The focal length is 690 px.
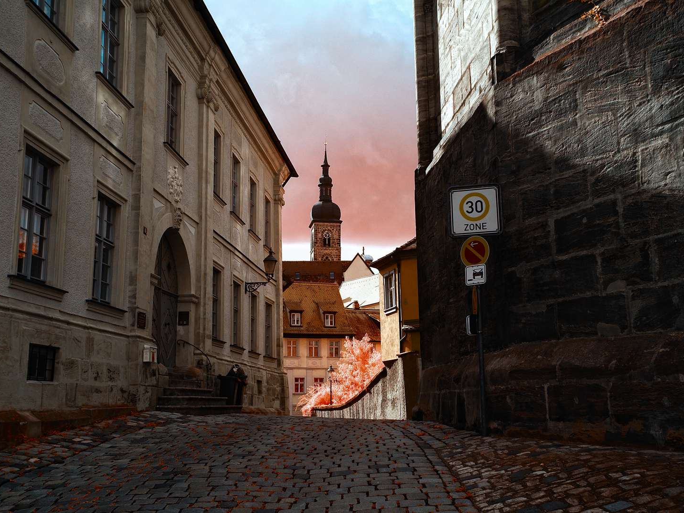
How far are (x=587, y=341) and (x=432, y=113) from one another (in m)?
6.81

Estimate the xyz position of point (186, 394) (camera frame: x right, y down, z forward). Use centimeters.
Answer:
(-318, 282, 1414)

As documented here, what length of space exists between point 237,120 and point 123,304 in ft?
34.9

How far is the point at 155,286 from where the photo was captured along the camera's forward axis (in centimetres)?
1465

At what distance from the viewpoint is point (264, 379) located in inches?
916

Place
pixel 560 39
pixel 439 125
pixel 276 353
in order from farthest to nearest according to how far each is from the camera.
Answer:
pixel 276 353, pixel 439 125, pixel 560 39

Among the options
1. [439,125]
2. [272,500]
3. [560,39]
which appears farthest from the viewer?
[439,125]

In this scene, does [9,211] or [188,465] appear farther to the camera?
[9,211]

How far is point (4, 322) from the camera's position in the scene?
8.31 meters

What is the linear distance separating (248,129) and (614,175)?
17.3 metres

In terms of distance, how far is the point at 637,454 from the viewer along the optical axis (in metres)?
5.15

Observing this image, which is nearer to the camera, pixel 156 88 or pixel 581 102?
pixel 581 102

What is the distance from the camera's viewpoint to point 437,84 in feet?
40.5

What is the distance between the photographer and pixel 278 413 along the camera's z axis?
23774 mm

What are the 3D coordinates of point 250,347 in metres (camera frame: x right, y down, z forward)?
(-2.94, 2.92, 22.28)

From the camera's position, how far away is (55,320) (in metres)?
9.54

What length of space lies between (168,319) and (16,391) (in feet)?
22.7

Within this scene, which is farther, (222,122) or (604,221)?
(222,122)

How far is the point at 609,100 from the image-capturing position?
264 inches

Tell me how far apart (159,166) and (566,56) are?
9189 millimetres

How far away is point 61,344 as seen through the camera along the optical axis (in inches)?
380

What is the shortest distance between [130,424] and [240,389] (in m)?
6.27

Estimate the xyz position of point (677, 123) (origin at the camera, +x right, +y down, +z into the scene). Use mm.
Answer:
(2906, -1154, 6049)
